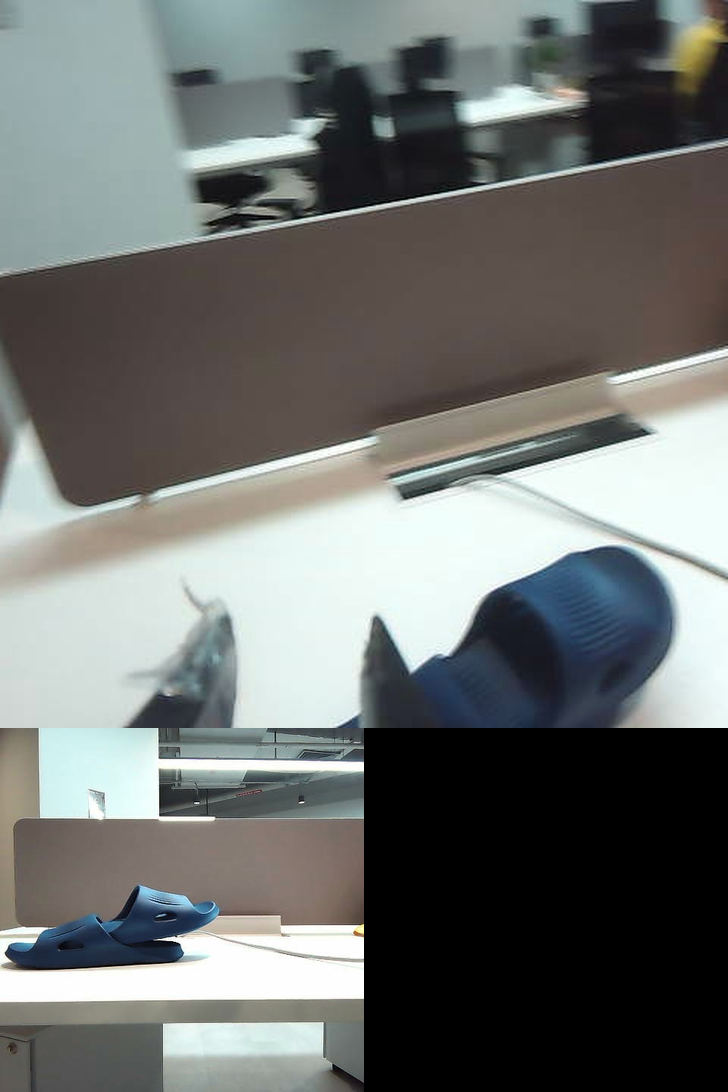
Guess how far the slipper near (564, 639) is from the lens. Answer in a sentence. Its depth is about 522mm.
What is the depth value of pixel (96, 189)? Answer in a sentence. It's roughly 2237mm from the lens.
Determine whether pixel (1, 515) is located at a distance greater than 2200mm from the camera. (yes/no) No.
